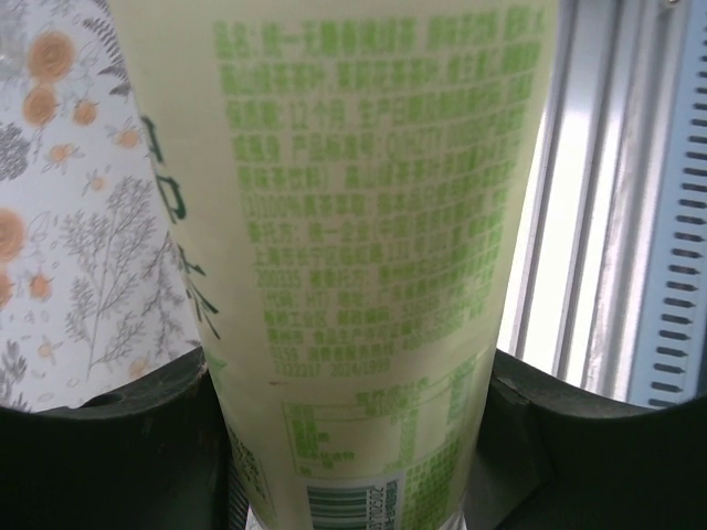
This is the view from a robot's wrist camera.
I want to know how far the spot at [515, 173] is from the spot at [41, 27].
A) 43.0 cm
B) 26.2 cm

A)

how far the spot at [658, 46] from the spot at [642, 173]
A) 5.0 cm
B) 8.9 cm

B)

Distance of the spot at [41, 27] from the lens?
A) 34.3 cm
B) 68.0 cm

A)

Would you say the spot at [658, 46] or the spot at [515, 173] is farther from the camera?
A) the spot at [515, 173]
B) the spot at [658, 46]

B)

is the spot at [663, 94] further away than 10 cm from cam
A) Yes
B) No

A)

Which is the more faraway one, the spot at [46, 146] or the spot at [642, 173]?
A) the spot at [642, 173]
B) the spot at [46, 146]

B)

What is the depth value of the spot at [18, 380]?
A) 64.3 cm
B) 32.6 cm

B)

